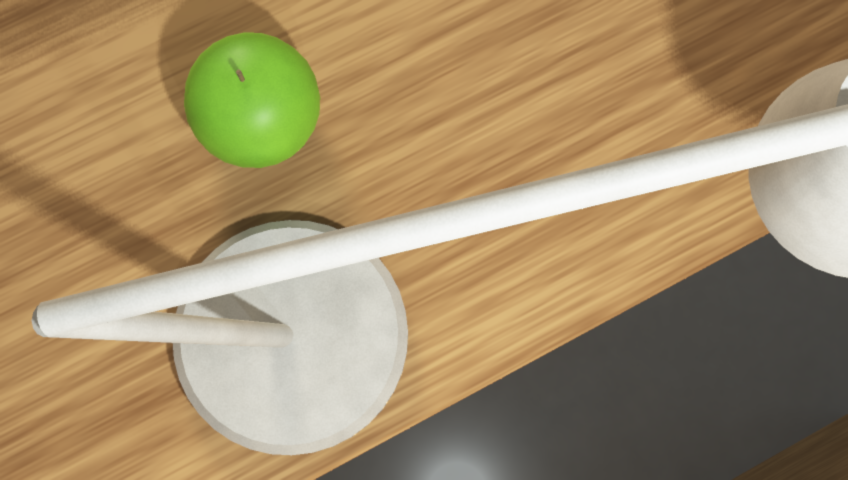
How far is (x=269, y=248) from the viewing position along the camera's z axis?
32.1cm

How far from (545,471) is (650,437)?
0.154 m

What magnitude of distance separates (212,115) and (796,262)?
1.152m

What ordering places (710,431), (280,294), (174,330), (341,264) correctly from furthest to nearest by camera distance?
(710,431), (280,294), (174,330), (341,264)

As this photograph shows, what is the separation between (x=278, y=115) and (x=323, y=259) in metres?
0.191

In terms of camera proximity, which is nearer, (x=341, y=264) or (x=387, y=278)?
(x=341, y=264)

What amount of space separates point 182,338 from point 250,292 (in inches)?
4.16

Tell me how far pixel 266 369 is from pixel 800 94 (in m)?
0.286

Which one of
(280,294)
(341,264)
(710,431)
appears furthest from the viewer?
(710,431)

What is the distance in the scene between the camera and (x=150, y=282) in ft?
1.062

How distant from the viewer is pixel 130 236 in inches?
21.09

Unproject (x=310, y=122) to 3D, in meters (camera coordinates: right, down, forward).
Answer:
(-0.058, -0.060, 0.508)

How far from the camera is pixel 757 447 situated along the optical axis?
1.391 metres

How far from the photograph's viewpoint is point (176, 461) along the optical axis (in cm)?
51.3

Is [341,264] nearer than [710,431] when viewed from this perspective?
Yes

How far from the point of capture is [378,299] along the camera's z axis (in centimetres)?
51.2

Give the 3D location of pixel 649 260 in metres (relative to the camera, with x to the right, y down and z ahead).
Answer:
(0.121, 0.011, 0.536)

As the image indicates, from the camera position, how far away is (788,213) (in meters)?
0.367

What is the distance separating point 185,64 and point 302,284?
0.145 m

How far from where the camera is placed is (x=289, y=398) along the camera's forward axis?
0.502 m

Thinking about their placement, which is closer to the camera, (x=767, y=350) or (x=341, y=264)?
(x=341, y=264)

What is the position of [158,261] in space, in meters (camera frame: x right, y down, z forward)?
(-0.141, 0.011, 0.533)

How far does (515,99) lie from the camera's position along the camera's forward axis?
552 millimetres
